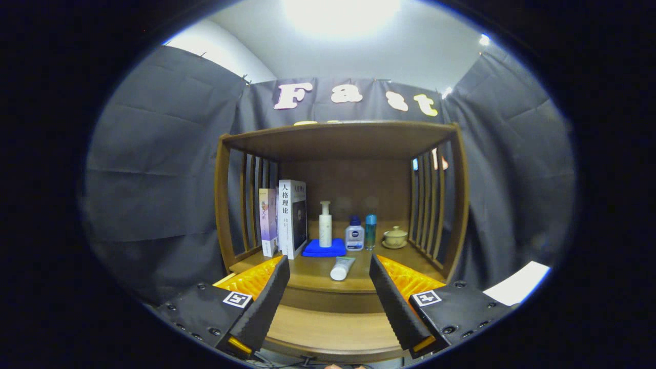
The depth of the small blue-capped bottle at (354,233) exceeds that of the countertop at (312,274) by 15.1 cm.
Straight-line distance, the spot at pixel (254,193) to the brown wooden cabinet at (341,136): 32.7 cm.
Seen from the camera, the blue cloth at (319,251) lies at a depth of 47.6 cm.
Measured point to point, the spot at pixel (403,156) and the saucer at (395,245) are 34.9 cm apart.
